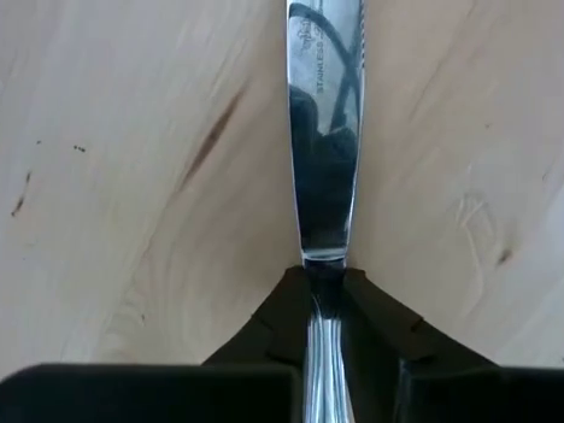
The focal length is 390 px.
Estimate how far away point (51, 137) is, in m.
0.096
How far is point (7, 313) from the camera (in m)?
0.106
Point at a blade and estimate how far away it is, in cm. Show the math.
Pixel: (324, 35)
Opposite edges: (292, 131), (359, 131)
Span in pixels = 359 - 292 = 67 px
Real span ≈ 1.5 cm
Distance = focal length * real span / span in pixels = 390 * 1.5 / 67 = 8.7 cm
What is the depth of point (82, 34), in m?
0.092
